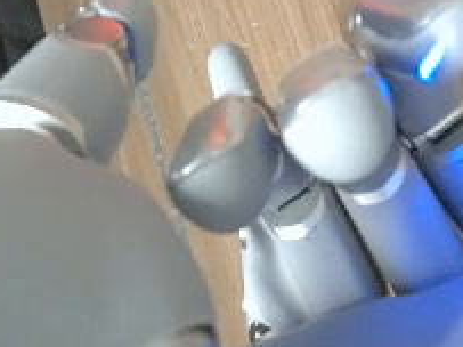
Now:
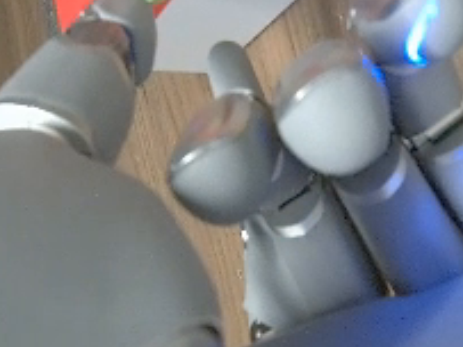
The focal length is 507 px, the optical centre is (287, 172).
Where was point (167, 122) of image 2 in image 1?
out of view
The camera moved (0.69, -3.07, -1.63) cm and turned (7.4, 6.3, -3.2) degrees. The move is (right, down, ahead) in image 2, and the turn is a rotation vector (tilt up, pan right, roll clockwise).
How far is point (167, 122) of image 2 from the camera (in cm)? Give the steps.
Match in image 1: out of view, so can't triangulate
Depth ≈ 32.8 cm
